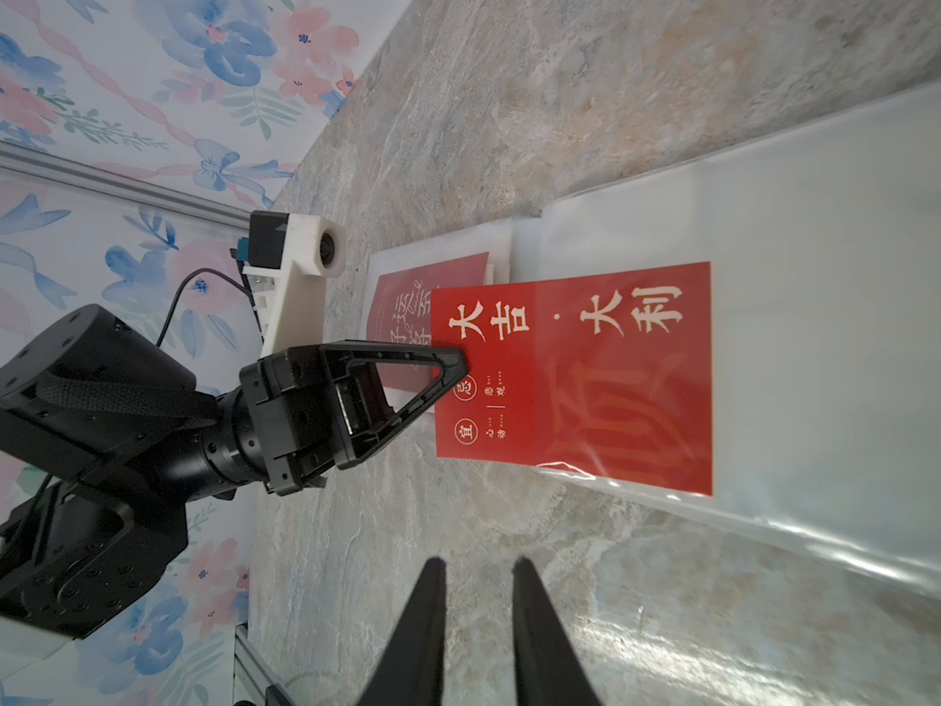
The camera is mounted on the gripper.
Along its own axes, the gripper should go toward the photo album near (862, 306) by 5.3 inches to the right and 1.5 inches up.
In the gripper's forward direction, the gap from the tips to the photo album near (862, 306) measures 2.8 inches.
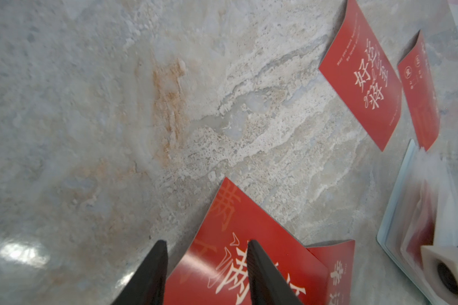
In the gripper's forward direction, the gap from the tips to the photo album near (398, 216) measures 4.0 inches.
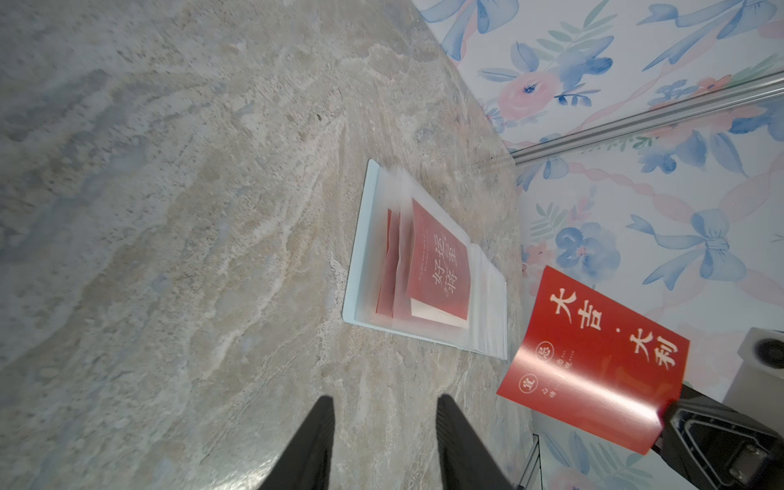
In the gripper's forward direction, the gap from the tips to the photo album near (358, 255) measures 5.8 inches.
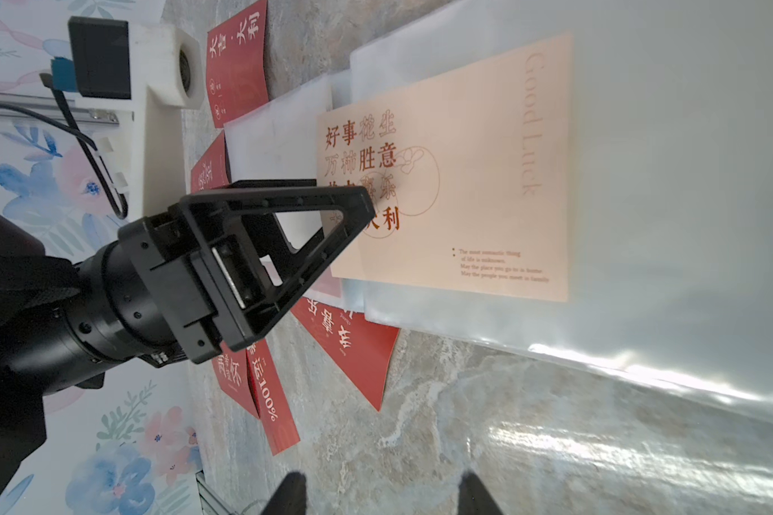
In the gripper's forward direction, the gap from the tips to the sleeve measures 4.6 inches.
